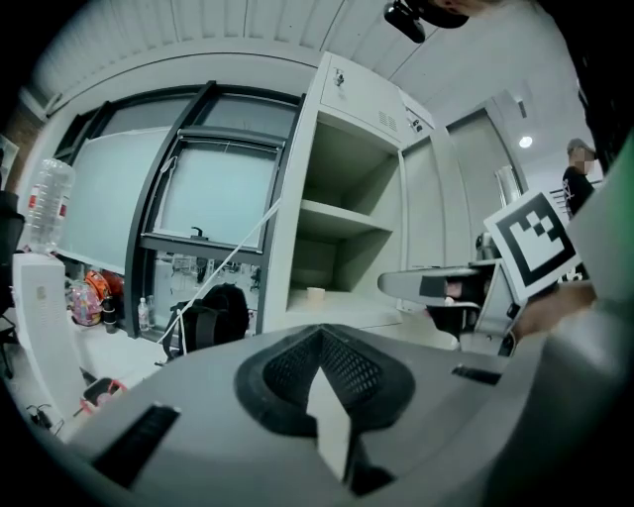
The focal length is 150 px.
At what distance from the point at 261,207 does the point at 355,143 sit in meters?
0.741

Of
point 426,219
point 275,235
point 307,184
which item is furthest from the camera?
point 307,184

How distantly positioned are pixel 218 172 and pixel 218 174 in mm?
17

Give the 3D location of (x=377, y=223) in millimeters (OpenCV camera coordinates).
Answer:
(150, -75, 357)

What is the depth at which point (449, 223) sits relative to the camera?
222 mm

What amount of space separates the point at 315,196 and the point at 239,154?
2.432ft

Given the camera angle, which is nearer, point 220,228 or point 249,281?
point 220,228

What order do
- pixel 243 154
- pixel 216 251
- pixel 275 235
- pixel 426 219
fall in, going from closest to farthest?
pixel 275 235, pixel 426 219, pixel 216 251, pixel 243 154

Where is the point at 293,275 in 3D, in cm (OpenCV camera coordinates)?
(-10.7, 10.0, 63.9)

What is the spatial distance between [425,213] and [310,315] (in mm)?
310

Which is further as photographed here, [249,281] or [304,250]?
[249,281]

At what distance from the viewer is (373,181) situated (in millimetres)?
481

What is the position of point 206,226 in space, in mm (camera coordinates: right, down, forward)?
(-711, -170, 816)

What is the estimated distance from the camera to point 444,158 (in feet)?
0.738

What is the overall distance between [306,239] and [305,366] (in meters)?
0.593

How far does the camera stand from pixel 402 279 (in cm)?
14.2

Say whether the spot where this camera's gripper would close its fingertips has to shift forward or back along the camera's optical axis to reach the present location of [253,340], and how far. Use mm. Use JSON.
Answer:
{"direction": "back", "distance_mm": 30}

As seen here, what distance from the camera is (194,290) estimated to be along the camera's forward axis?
819mm

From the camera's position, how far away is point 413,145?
29.5cm

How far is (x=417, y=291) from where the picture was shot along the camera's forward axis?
0.413 feet

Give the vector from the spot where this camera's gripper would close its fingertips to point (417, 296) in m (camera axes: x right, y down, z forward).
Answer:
(0.087, -0.011, 0.015)

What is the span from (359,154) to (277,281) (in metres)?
0.441

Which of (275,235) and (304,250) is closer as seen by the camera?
(275,235)

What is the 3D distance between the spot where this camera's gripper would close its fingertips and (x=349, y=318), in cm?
16.0

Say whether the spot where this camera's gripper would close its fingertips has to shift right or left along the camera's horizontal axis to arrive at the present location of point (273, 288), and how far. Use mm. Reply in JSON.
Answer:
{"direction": "left", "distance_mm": 73}

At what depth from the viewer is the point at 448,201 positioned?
224 mm

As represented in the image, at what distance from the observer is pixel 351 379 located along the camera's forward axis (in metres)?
0.072
